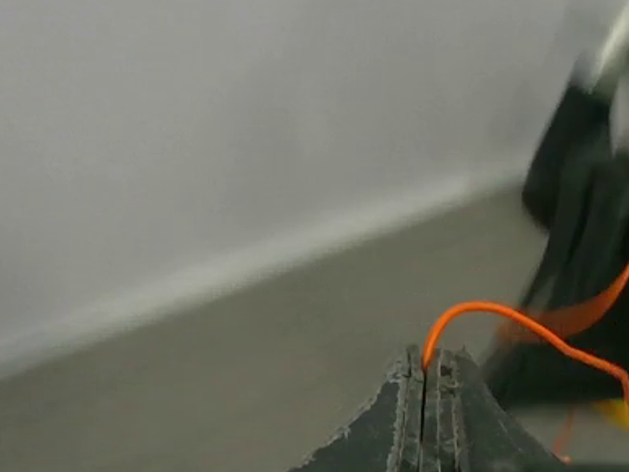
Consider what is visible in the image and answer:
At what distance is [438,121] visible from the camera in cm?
81.1

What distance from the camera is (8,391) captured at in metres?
0.730

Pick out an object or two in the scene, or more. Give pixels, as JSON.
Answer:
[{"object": "strand", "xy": [522, 323]}]

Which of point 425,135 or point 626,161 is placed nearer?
point 626,161

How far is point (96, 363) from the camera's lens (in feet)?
2.432

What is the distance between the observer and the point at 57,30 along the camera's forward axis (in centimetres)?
60.9

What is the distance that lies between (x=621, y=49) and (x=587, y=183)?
6.0cm

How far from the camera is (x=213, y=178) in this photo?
74.7 centimetres

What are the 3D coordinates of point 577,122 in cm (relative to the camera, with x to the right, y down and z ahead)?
(28.1, -12.2, 72.0)

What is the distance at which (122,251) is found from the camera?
2.489 feet

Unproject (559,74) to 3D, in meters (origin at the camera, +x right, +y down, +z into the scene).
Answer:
(0.303, -0.201, 0.839)

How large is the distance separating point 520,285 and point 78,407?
46.2 centimetres

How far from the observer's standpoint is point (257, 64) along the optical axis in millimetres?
687

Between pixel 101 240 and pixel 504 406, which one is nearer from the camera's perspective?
pixel 504 406

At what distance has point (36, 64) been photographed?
61.8 cm

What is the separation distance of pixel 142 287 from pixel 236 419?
0.651 ft

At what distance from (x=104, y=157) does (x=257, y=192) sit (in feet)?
0.520

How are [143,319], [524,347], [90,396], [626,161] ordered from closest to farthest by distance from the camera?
1. [626,161]
2. [524,347]
3. [90,396]
4. [143,319]
